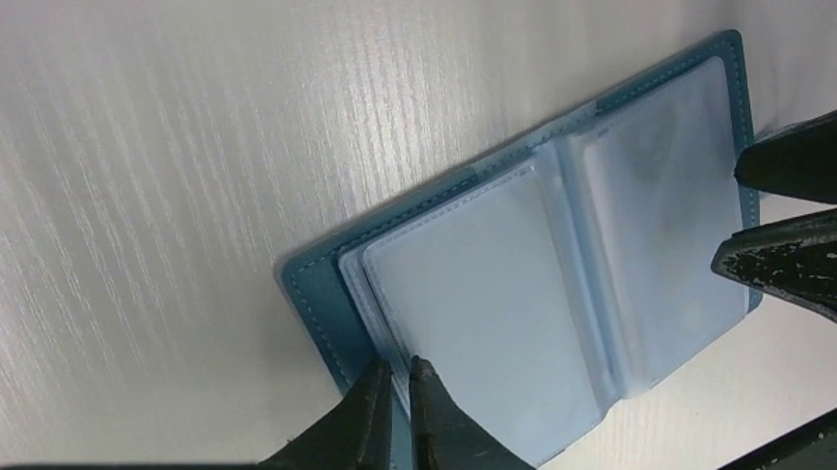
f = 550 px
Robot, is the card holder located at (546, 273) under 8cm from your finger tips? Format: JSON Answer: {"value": true}
